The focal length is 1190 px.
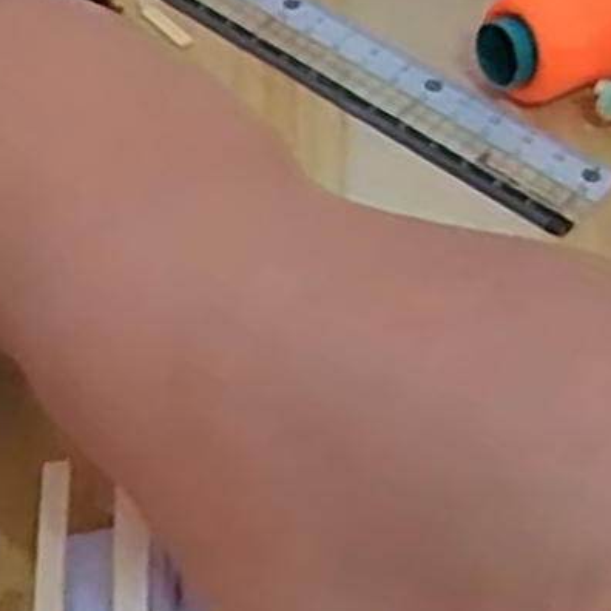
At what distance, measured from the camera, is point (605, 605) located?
11.9 centimetres

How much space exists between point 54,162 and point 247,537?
70mm

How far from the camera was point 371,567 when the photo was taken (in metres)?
0.132

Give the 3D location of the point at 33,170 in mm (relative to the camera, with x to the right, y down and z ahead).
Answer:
(-42, -21, 182)

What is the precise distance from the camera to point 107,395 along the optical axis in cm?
15.6

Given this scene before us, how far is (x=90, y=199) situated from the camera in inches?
6.89

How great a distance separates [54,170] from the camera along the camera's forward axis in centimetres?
18.0

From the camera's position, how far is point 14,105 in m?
0.184

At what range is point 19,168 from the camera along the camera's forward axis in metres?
0.183

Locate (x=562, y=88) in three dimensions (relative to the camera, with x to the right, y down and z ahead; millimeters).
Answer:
(69, -58, 316)

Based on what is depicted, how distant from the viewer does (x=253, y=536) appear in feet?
0.460

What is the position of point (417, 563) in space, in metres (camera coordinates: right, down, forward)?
(0.012, 0.028, 0.129)

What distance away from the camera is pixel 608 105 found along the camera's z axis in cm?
31.4
